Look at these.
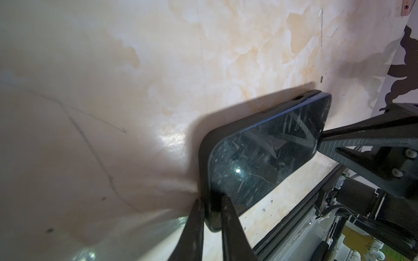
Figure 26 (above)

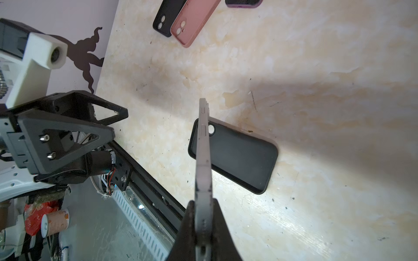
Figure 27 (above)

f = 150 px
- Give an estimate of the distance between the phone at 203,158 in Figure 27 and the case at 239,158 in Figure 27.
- The direct distance between the phone at 203,158 in Figure 27 and the case at 239,158 in Figure 27 works out to 175 millimetres.
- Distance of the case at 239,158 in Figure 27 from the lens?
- The distance between the lens and the case at 239,158 in Figure 27 is 238 millimetres.
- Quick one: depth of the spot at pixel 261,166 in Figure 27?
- The distance from the camera to the spot at pixel 261,166 in Figure 27 is 218 millimetres.
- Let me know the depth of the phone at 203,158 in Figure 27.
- The z-distance from the camera to the phone at 203,158 in Figure 27 is 77 millimetres.
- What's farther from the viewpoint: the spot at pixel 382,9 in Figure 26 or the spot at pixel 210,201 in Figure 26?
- Depth comparison of the spot at pixel 382,9 in Figure 26 and the spot at pixel 210,201 in Figure 26: the farther is the spot at pixel 382,9 in Figure 26.
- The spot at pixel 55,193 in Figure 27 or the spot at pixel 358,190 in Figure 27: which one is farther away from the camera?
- Comparing the spot at pixel 358,190 in Figure 27 and the spot at pixel 55,193 in Figure 27, the more distant object is the spot at pixel 55,193 in Figure 27.
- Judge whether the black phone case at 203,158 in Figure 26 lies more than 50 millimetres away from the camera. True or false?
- True.
